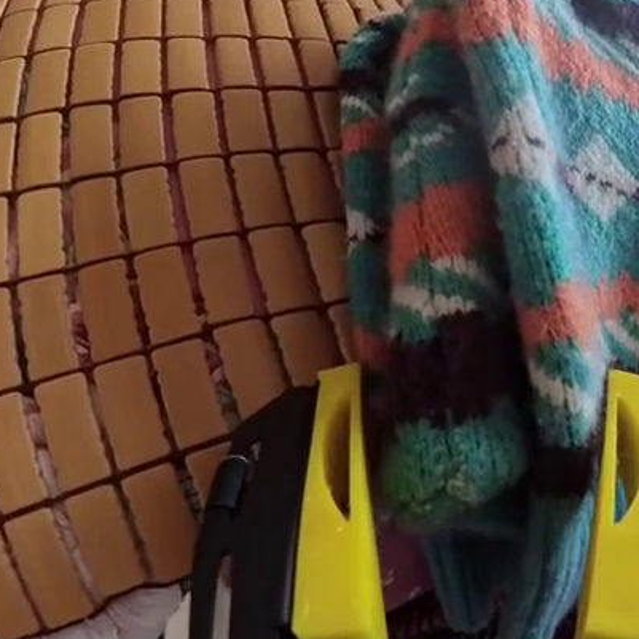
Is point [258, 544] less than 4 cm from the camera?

no

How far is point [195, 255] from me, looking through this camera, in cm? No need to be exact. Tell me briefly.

18 cm or so.

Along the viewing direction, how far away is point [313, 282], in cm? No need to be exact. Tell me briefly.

Maybe 18 cm.

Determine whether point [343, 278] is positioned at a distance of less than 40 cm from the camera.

yes

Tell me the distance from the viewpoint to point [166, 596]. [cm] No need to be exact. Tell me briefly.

Looks like 14 cm.

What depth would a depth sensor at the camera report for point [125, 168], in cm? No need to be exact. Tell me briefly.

Point [125, 168] sits about 18 cm away.

